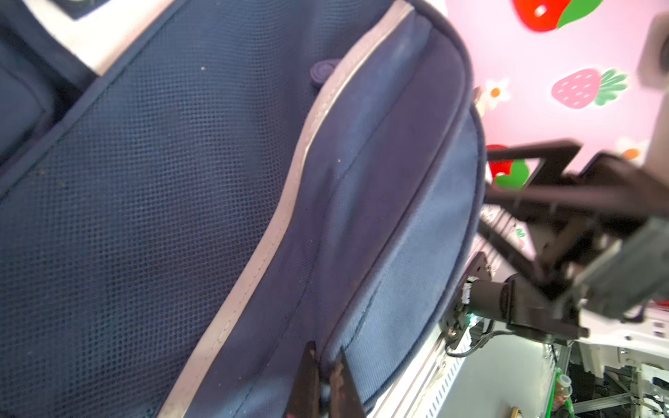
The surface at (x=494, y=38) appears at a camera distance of 493 mm.
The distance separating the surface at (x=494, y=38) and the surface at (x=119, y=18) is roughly 653 mm.
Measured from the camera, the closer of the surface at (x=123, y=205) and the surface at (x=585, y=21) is the surface at (x=123, y=205).
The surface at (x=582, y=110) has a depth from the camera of 451 mm.
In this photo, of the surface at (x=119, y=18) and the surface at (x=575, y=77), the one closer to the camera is the surface at (x=119, y=18).
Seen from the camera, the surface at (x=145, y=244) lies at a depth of 105 mm.
